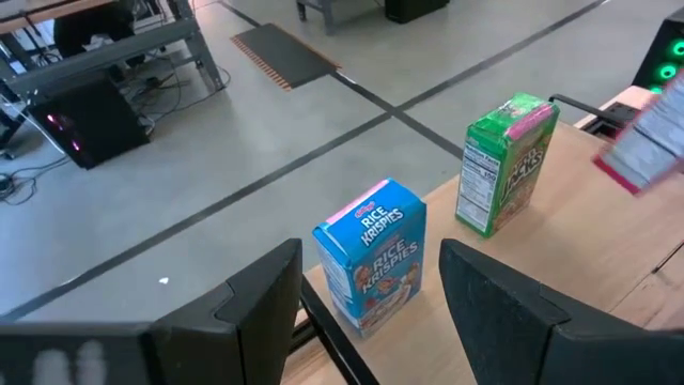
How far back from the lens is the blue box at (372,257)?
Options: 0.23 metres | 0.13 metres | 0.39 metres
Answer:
0.23 metres
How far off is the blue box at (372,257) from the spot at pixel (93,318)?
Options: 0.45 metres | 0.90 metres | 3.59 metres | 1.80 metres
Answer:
1.80 metres
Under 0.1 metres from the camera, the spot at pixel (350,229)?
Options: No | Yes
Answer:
No
